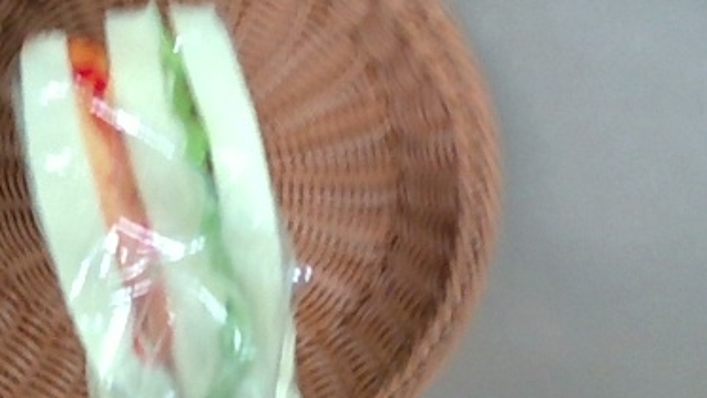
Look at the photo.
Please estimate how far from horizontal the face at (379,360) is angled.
61 deg

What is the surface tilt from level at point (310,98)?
7 deg

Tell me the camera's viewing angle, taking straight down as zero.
18 deg

